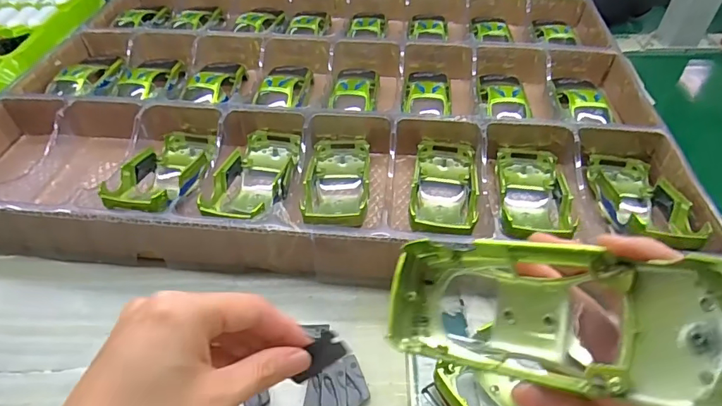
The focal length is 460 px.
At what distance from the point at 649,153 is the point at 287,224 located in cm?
33.4

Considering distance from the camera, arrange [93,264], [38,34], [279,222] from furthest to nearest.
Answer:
[38,34]
[93,264]
[279,222]

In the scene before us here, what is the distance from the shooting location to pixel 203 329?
0.192 meters

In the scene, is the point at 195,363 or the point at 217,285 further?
the point at 217,285

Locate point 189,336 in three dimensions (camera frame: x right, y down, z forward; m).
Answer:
(-0.069, 0.054, 0.187)

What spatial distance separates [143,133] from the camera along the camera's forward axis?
1.449 ft

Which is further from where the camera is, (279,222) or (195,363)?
(279,222)

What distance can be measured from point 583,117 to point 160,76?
0.457 meters

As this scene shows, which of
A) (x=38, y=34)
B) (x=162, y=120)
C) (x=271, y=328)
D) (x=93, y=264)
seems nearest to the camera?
(x=271, y=328)

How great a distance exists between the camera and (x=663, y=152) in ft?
1.336

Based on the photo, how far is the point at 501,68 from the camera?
1.791 ft

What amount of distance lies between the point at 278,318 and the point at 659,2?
0.727 metres

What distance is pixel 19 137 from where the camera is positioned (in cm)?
49.4

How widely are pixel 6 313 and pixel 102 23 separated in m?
0.408

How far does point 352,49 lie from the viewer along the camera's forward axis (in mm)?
551

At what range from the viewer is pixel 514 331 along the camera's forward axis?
0.210m

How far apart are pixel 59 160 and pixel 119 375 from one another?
36.2cm

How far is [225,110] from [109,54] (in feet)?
0.859

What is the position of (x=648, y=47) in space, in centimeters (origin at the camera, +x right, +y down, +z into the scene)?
(39.2, -21.3, 63.0)

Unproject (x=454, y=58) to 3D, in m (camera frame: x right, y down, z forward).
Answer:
(0.108, -0.167, 0.535)

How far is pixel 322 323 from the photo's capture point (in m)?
0.329

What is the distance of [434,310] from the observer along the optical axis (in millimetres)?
228

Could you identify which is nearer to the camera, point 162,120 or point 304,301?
point 304,301
